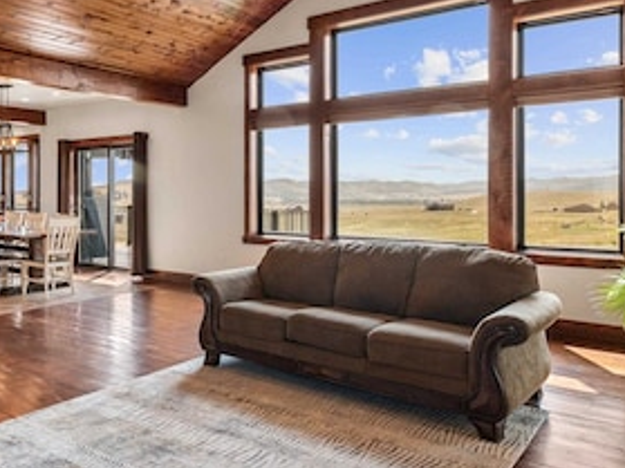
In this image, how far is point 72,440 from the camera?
118 inches

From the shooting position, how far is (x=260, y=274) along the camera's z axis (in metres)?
4.71

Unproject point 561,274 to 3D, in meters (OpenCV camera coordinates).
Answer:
(2.08, 0.33, 5.63)

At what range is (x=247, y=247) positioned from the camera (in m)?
7.61

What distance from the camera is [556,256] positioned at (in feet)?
18.5

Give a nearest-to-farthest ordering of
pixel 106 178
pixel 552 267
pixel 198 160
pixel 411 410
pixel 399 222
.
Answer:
1. pixel 411 410
2. pixel 552 267
3. pixel 399 222
4. pixel 198 160
5. pixel 106 178

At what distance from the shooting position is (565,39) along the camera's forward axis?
222 inches

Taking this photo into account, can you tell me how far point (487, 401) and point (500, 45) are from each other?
366cm

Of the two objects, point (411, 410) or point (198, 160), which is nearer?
point (411, 410)

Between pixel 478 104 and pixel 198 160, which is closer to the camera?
pixel 478 104

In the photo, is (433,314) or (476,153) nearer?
(433,314)

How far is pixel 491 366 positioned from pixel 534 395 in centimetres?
71

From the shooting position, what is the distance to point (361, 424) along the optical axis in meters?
3.41

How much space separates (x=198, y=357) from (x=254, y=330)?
721 mm

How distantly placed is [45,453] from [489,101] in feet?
15.6

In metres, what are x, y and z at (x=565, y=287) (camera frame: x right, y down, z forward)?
(2.11, 0.44, 5.61)

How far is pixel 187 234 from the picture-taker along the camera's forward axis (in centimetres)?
815

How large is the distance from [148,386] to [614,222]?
4.06m

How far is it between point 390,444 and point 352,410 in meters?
0.46

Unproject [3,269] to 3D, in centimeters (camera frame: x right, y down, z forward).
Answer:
(-426, 49, 787)

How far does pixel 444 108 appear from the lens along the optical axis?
6.13 meters

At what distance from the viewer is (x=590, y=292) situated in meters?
5.50

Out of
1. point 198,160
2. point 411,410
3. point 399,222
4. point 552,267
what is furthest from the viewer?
point 198,160
